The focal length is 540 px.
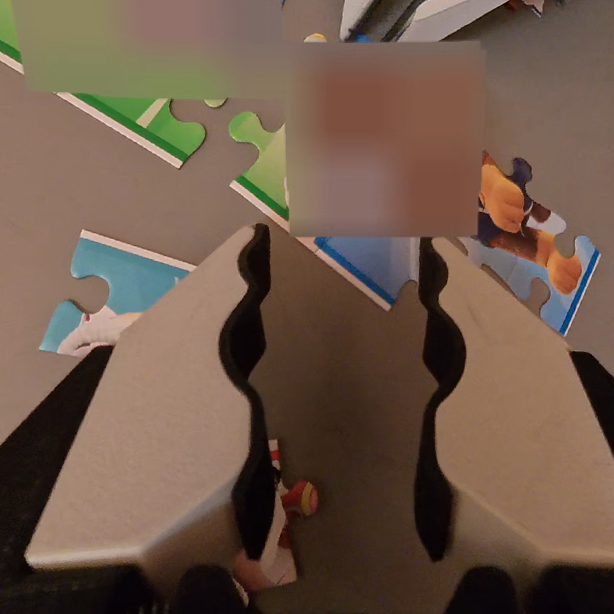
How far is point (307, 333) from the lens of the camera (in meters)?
0.167

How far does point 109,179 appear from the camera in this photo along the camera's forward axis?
15.4 centimetres

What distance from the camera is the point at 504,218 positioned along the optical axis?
19.9cm

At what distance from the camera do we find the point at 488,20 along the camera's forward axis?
0.210 m

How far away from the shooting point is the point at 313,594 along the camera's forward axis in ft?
0.515

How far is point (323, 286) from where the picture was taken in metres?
0.171

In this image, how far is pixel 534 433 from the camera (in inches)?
2.99
